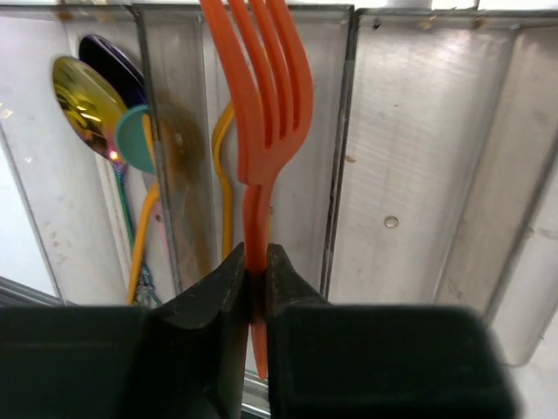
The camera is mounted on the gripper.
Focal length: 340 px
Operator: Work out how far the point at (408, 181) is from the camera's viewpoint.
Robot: 7.9 in.
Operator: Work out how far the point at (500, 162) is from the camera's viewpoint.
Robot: 7.3 in.
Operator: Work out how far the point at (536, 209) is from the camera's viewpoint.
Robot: 7.7 in.
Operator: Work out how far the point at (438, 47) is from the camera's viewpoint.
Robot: 6.6 in.
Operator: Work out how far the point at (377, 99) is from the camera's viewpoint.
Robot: 7.2 in.
